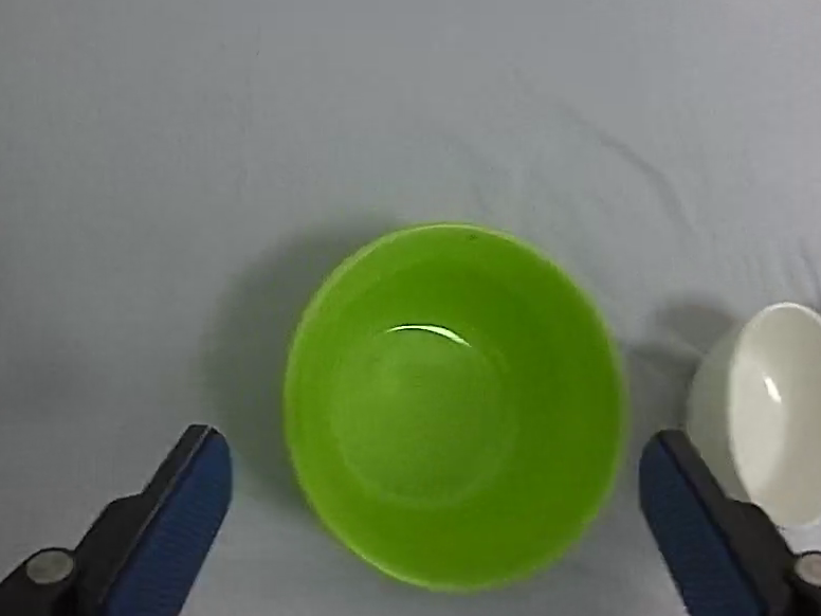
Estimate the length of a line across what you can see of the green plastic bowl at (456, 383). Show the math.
Real size ≈ 12.0 cm
Edge pixels: (455, 224), (455, 590)
Apparent size = 590 - 224 = 366 px
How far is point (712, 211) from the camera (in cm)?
32.8
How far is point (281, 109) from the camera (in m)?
0.252
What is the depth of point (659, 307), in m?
0.296
